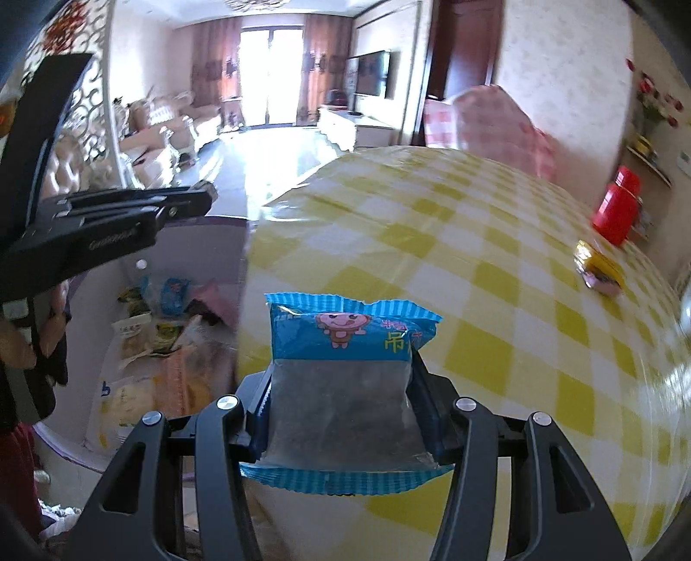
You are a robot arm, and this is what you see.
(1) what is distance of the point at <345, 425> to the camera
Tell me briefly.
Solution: It's about 7.6 centimetres away.
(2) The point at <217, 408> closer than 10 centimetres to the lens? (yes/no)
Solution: Yes.
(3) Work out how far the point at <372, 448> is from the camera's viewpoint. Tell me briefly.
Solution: The camera is 7.2 centimetres from the point at <372, 448>.
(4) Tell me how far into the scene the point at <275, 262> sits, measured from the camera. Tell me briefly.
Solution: About 24.7 centimetres from the camera.
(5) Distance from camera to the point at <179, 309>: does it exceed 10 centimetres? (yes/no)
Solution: Yes.
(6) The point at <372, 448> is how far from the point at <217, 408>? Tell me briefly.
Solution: They're about 5.0 centimetres apart.
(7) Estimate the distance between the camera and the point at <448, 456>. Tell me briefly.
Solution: Maybe 6.1 centimetres.
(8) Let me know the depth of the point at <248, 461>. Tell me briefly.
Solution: 6.2 centimetres from the camera.
